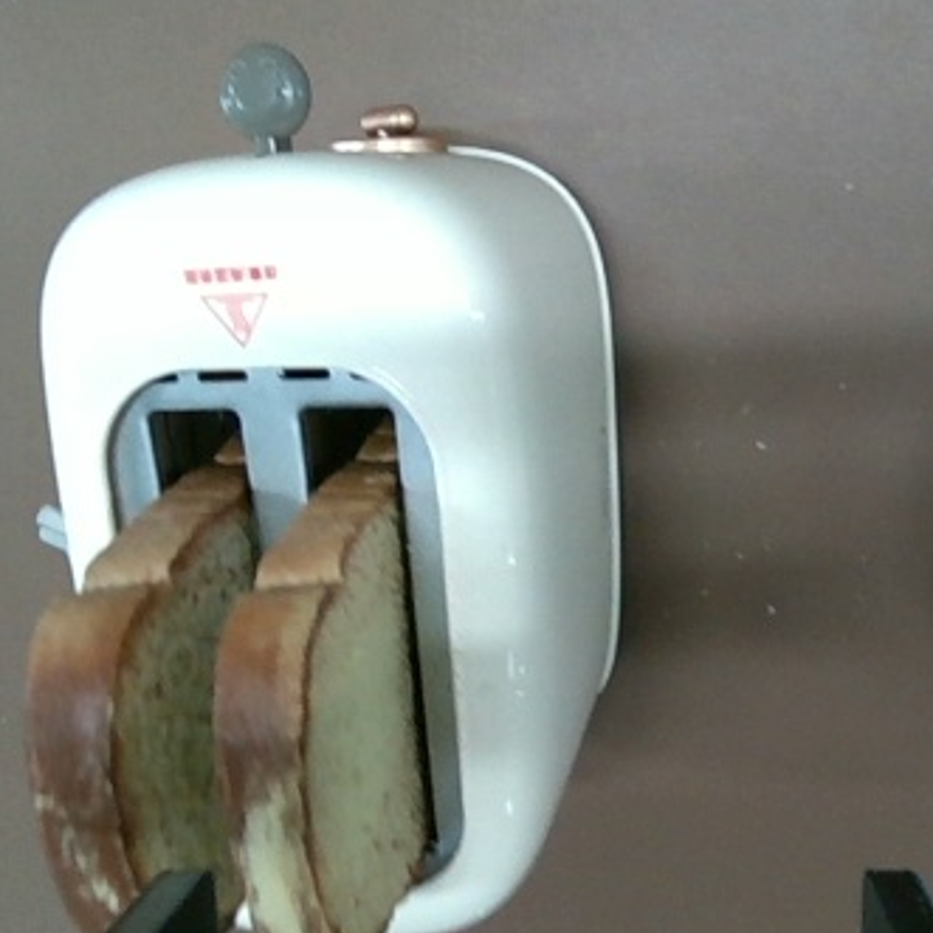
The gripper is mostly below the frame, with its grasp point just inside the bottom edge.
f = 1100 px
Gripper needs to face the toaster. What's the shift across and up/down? Roughly 2.8 in left and 3.8 in up.
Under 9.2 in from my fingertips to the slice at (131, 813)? yep
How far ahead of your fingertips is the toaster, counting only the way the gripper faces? About 4.3 in, forward only.
